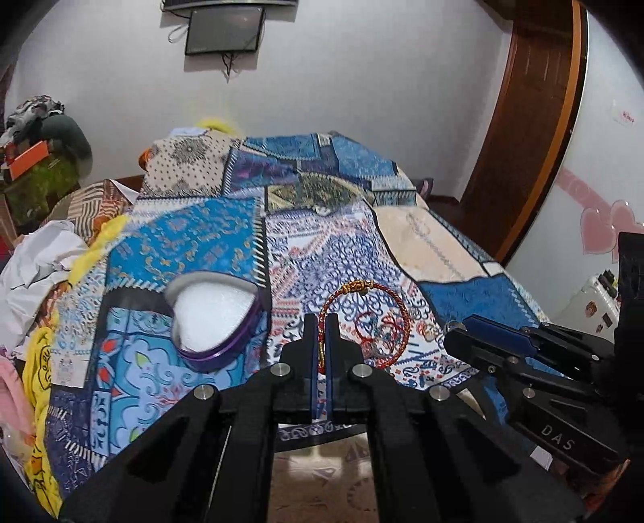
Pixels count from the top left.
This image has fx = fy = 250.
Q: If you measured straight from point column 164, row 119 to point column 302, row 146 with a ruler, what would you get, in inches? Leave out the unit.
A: 38.6
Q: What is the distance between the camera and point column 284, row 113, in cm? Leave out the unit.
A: 127.7
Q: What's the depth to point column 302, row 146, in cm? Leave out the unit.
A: 79.4
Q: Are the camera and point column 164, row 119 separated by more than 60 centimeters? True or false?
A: True
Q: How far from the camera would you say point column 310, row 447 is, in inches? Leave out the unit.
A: 4.7
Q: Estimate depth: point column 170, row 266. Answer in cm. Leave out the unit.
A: 26.8
